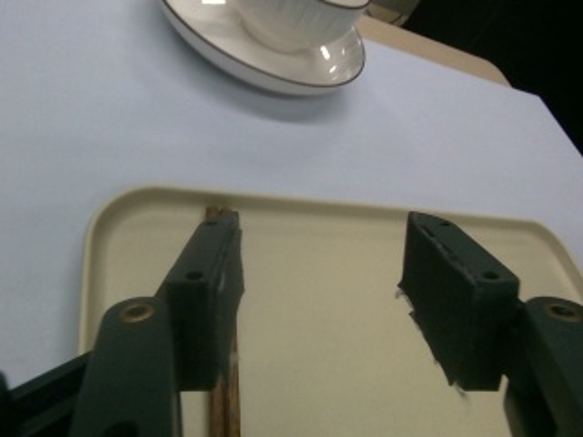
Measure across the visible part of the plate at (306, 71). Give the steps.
Real size ≈ 14.4 cm
Edges: (177, 31), (362, 70)
Size in the image = √((362 - 177)² + (70 - 31)²) = 189 px
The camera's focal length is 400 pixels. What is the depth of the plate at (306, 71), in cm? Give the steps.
Depth = focal length · real size / size in the image = 400 · 14.4 / 189 = 30.5 cm
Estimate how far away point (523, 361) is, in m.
0.07
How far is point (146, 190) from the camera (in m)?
0.19
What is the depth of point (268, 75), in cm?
26.6
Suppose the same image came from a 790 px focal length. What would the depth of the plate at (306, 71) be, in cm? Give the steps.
Depth = focal length · real size / size in the image = 790 · 14.4 / 189 = 60.2 cm
